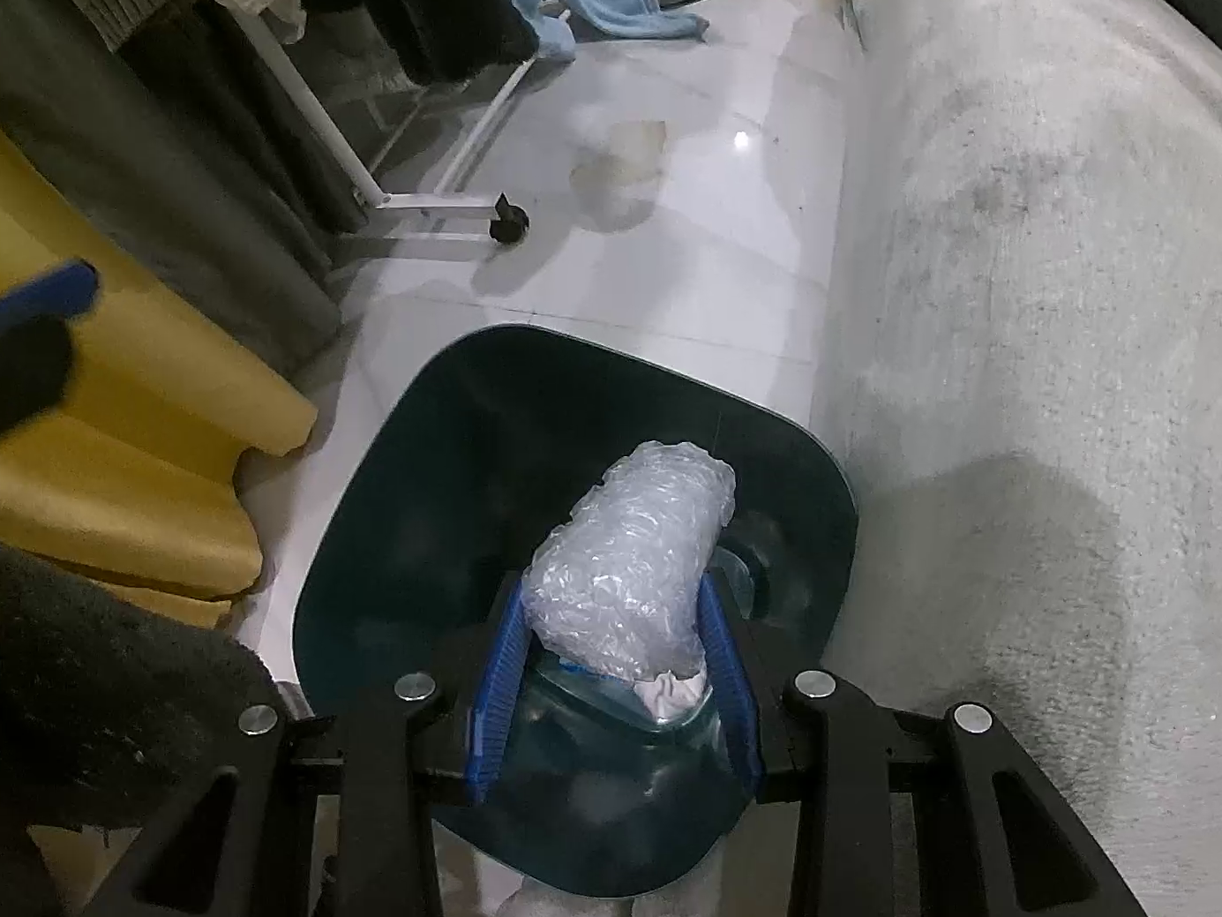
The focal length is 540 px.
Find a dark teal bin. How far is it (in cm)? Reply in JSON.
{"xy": [404, 516], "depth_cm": 28.4}
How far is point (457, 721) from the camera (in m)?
0.07
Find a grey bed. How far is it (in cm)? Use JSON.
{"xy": [1056, 287], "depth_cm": 9.1}
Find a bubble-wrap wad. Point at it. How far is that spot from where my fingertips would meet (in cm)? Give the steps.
Where the fingertips would meet: pixel (617, 590), depth ≈ 12.9 cm
Bubble-wrap wad: pixel (640, 552), depth ≈ 11.4 cm
Ahead = object depth - fingertip depth = 11.4 - 12.9 = -1.5 cm
Right of the fingertips ≈ 0.5 cm
Down from the fingertips ≈ -1.3 cm
Straight-line distance = sqrt(ahead^2 + right^2 + down^2) = sqrt((-1.5)^2 + 0.5^2 + (-1.3)^2) = 2.0 cm
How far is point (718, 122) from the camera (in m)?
0.68
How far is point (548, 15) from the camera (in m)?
0.76
